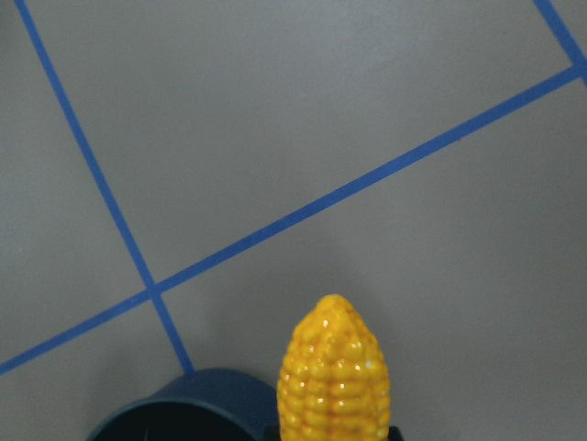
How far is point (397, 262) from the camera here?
34.1cm

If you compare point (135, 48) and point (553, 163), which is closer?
point (553, 163)

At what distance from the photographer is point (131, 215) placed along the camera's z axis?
39.1 cm

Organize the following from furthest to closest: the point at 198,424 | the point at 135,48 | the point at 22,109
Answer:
the point at 22,109, the point at 135,48, the point at 198,424

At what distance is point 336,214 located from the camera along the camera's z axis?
351mm

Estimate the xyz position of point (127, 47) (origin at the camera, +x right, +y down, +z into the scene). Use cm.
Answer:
(-15.4, -15.9, 39.2)

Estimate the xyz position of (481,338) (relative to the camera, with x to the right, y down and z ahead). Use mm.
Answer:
(145, 92, 327)

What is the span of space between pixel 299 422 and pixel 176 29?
0.35 metres

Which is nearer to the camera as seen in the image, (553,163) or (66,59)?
(553,163)

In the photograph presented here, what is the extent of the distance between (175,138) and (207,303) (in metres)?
0.15

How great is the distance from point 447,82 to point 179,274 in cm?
27.7

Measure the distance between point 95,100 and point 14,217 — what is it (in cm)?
14.3

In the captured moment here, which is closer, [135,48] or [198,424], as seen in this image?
[198,424]

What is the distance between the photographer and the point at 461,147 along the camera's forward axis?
1.082 ft

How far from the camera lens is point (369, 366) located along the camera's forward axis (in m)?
0.15

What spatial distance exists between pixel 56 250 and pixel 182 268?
133 millimetres

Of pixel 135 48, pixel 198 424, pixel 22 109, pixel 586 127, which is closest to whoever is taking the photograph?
pixel 586 127

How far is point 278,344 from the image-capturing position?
0.36 m

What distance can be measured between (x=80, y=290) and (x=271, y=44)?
0.29m

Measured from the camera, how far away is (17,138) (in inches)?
16.45

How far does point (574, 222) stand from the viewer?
12.33 inches

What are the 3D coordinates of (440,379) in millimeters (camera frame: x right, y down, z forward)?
(116, 127, 333)

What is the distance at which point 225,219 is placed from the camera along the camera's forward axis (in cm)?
37.2
